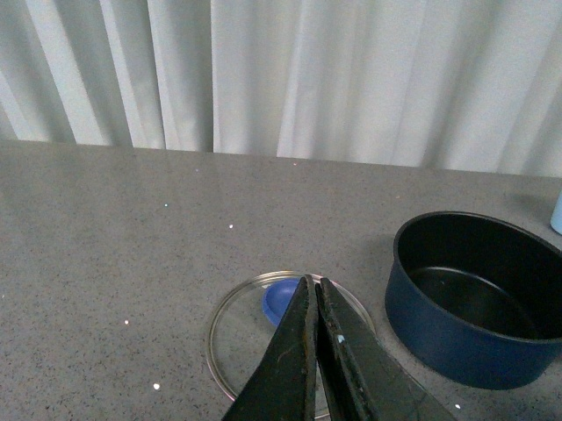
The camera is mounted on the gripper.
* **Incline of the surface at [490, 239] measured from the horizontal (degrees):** 89°
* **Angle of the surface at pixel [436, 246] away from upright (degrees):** 0°
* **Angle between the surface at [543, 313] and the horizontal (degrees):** 87°
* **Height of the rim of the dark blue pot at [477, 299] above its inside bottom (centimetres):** 8 centimeters
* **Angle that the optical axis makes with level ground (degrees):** 33°
